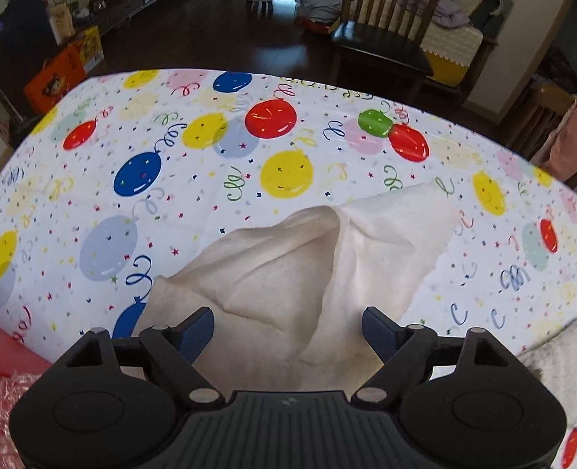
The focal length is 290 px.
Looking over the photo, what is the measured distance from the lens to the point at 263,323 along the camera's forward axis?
5.49 inches

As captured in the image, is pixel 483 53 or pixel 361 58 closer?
pixel 361 58

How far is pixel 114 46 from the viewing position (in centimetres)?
165.6

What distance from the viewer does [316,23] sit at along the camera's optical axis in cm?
163.6

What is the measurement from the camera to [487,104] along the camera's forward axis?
4.633ft

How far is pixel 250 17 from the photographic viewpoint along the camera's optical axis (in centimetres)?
190.1

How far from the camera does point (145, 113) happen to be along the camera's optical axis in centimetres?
23.2

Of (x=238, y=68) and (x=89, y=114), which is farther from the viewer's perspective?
(x=238, y=68)

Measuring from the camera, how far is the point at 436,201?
0.557ft

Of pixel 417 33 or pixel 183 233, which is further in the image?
pixel 417 33

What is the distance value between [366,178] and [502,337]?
165mm

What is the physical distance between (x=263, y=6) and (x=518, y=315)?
288.7 cm

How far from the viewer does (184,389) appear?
2.28 inches

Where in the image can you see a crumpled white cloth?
(303, 264)

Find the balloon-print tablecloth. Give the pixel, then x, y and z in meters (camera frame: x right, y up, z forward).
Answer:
(215, 172), at (-0.054, 0.046, 0.204)

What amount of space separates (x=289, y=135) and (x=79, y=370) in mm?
215

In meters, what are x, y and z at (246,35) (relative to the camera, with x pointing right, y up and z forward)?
(-0.305, 1.468, 1.718)

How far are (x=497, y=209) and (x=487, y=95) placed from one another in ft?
5.913

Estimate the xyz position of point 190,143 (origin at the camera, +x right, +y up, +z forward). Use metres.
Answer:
(-0.080, 0.074, 0.216)
